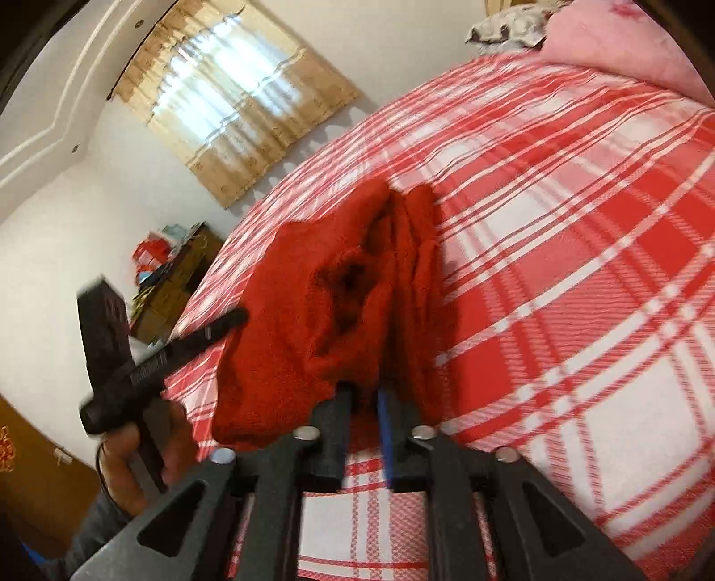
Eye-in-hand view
shallower of the surface at column 585, row 317 and the surface at column 403, row 473: the surface at column 403, row 473
camera-to-surface at column 400, row 488 distance: 0.064 metres
the surface at column 446, row 215 depth (from camera): 0.233 metres
camera-nearest of the surface at column 537, row 381 and the surface at column 143, row 197: the surface at column 537, row 381
distance between the surface at column 585, row 317 and the surface at column 446, row 215: 0.164 metres
the surface at column 393, row 407 camera range: 0.091 metres
